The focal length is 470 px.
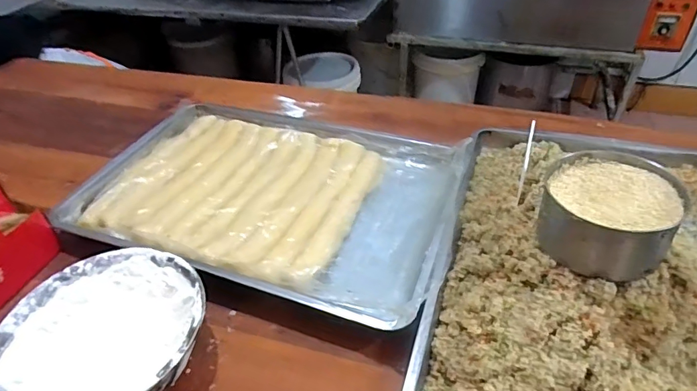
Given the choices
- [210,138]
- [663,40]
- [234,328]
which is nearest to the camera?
[234,328]

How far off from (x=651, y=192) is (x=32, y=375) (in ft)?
2.297

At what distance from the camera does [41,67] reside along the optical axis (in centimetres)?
117.1

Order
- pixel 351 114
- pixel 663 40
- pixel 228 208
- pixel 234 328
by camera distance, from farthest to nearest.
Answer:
pixel 663 40, pixel 351 114, pixel 228 208, pixel 234 328

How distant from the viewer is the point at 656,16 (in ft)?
5.021

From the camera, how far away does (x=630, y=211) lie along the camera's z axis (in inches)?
19.67

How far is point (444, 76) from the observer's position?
1.928 meters

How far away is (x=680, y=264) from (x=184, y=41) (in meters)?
2.156

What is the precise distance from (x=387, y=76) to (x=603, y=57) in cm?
87.5

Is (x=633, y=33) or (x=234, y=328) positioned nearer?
(x=234, y=328)

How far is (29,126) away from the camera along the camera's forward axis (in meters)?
1.062

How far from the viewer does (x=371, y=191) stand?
765mm

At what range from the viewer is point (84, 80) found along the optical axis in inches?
44.66

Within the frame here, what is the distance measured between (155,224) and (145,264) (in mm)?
125

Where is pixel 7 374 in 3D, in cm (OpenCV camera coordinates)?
(-35.9, 18.8, 48.9)

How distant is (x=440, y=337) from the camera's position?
0.532 m

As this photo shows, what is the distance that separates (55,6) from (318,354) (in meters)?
1.695

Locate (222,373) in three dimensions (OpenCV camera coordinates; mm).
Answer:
(-152, 215, 562)

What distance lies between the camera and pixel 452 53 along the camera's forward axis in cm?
185.0

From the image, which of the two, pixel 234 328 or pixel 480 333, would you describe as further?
pixel 234 328

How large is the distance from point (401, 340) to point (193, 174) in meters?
0.468

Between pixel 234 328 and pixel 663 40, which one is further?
pixel 663 40

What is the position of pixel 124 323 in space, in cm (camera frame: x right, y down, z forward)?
(-27.1, 15.5, 56.4)
